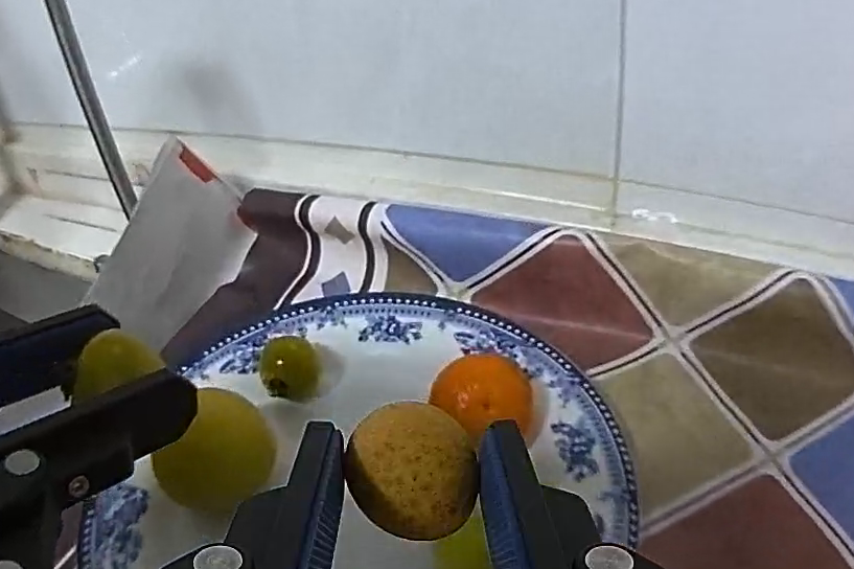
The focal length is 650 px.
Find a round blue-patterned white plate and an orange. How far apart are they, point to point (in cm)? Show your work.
Round blue-patterned white plate: at (596, 436), depth ≈ 23.7 cm
Orange: at (483, 396), depth ≈ 23.1 cm
Gap across the image ≈ 4.9 cm
Depth gap = 23.7 - 23.1 = 0.6 cm
Total distance = √(gap across the image² + depth gap²) = √(4.9² + 0.6²) = 4.9 cm
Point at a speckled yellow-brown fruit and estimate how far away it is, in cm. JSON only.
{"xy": [412, 482], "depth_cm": 11.4}
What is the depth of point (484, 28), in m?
0.269
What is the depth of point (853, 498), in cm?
20.2
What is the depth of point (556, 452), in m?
0.238
